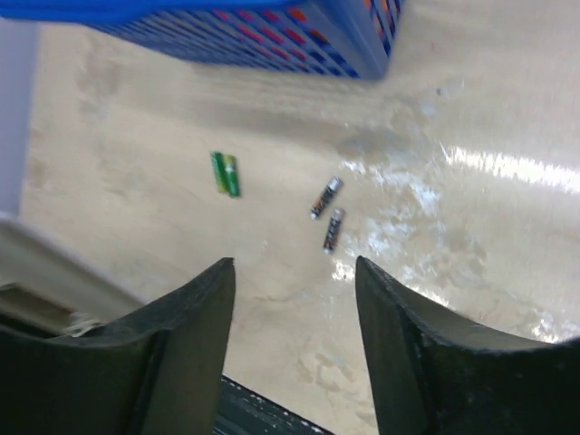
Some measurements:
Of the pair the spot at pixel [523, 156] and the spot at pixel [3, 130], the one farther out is the spot at pixel [3, 130].
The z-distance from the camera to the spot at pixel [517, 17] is 263 mm.
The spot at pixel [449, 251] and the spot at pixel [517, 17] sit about 183 mm from each other.
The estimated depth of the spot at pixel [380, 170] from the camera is 312 mm.
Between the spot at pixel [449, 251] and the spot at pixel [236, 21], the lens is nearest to the spot at pixel [236, 21].
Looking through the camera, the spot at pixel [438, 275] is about 295 mm away.
